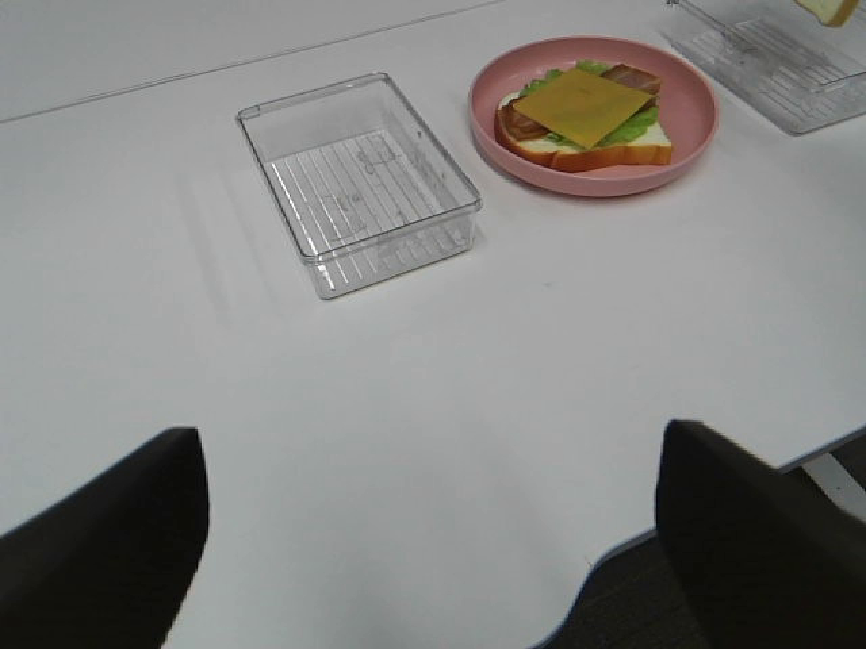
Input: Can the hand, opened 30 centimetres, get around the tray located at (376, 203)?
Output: Yep
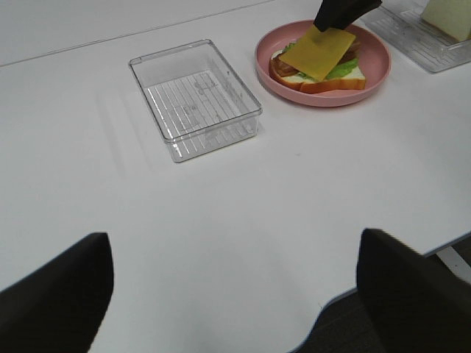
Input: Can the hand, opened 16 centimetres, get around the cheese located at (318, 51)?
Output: Yep
